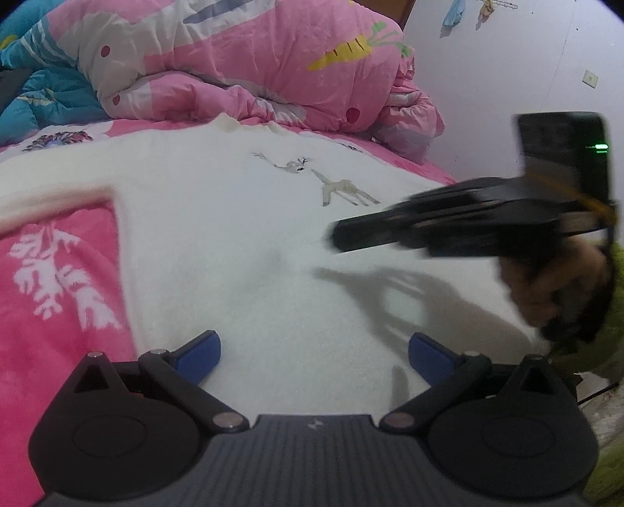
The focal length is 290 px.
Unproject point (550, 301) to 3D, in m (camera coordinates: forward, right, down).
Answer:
(0.143, 0.151, 0.022)

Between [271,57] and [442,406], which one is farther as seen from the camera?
[271,57]

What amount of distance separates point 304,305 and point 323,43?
0.649 m

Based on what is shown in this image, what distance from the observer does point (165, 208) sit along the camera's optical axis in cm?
21.5

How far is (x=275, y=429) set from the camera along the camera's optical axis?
5.7 centimetres

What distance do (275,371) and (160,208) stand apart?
0.163 m

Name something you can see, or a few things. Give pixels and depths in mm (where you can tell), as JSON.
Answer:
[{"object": "pink bed sheet", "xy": [51, 273]}, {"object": "pink carrot-print quilt", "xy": [254, 66], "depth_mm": 507}]

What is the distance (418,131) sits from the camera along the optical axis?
74.2 cm

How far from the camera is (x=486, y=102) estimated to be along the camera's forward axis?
50.20 inches

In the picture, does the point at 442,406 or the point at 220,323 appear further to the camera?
the point at 220,323

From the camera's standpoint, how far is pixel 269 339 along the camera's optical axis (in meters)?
0.151

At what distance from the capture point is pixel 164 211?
210mm

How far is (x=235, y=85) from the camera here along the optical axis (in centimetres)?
50.9

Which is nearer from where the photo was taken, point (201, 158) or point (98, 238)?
point (98, 238)

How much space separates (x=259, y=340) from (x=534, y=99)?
69.46 inches

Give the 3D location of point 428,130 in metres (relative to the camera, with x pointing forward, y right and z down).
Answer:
(0.745, 0.332, -0.403)

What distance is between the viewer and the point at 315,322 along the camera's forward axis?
0.171 meters

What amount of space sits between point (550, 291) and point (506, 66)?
1773 millimetres
